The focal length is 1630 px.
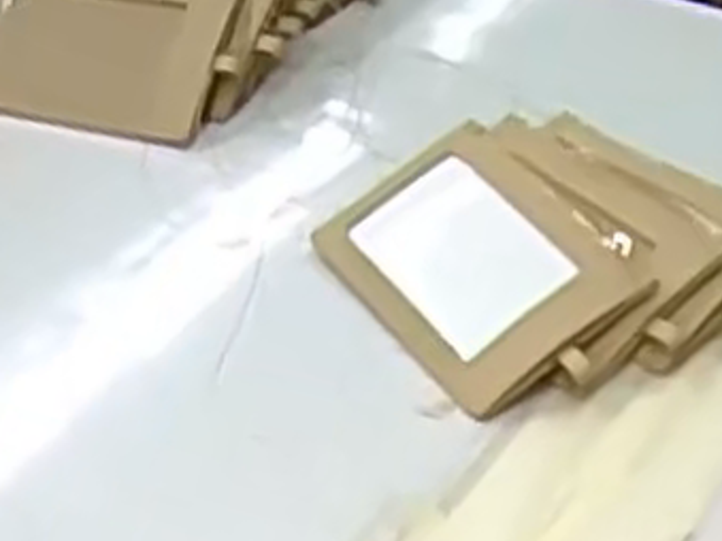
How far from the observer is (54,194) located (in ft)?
2.031

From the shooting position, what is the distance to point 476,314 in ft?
1.752

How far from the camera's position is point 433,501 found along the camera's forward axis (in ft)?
1.600

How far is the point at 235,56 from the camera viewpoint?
651mm

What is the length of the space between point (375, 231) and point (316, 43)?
15.4 cm

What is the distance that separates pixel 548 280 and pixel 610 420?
5.1 centimetres

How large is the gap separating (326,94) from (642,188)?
16.1 cm

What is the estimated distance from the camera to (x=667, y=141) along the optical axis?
0.635 meters

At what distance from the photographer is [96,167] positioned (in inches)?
24.83

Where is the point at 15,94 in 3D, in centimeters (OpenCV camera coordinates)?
(-13.7, -7.0, 66.4)

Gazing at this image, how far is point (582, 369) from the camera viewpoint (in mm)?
512

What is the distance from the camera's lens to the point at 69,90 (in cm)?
65.7

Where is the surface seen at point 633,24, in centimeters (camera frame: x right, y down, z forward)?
(11.6, -10.4, 69.4)

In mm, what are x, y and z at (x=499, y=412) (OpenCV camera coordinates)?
(44, 45, 514)

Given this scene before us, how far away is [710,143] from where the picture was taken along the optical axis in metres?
0.632

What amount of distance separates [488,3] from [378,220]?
0.564 ft

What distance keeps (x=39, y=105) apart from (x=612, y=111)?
0.749 ft

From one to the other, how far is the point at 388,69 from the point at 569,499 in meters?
0.252
